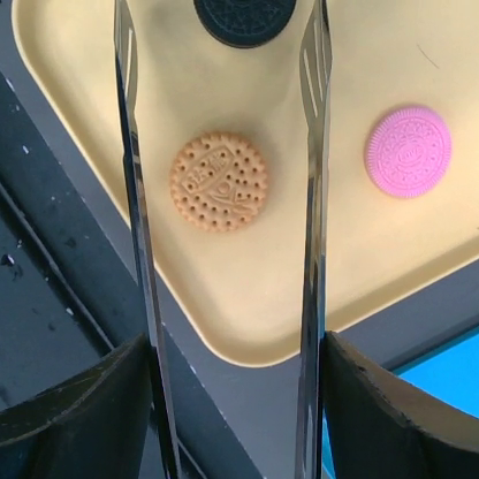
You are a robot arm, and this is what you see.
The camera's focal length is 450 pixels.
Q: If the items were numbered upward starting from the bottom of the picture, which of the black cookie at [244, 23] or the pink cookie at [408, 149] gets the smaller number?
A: the pink cookie
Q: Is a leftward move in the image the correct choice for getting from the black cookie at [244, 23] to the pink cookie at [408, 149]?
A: no
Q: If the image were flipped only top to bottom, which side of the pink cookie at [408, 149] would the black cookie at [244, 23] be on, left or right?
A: left
